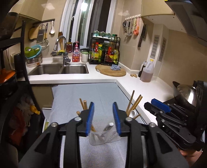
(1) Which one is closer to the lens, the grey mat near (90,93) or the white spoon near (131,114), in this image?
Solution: white spoon
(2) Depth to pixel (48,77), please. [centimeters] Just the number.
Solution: 55.7
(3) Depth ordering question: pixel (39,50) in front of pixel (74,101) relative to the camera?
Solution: nope
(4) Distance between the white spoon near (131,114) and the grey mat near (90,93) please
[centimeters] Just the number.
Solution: 37.1
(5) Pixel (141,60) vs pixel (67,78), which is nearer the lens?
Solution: pixel (67,78)
